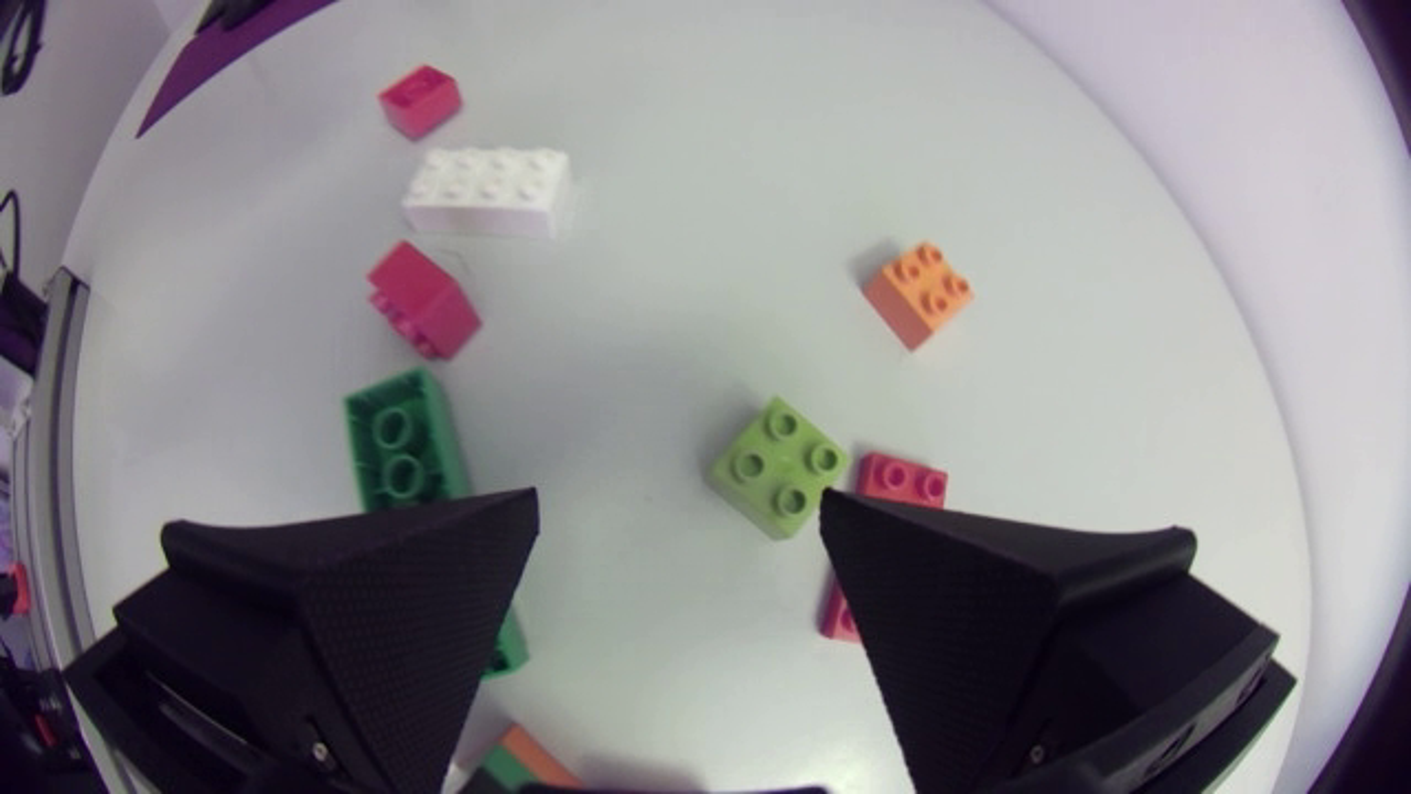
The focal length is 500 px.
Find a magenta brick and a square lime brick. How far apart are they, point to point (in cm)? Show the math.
Magenta brick: pixel (419, 298), depth ~ 14.0 cm
Square lime brick: pixel (772, 475), depth ~ 14.2 cm
Difference across the image ~ 12.0 cm
Depth difference = 14.2 - 14.0 = 0.2 cm
Distance = sqrt(difference across the image**2 + depth difference**2) = sqrt(12.0**2 + 0.2**2) = 12.0 cm
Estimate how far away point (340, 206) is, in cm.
18.9
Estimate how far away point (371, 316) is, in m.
0.17
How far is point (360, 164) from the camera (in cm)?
20.0
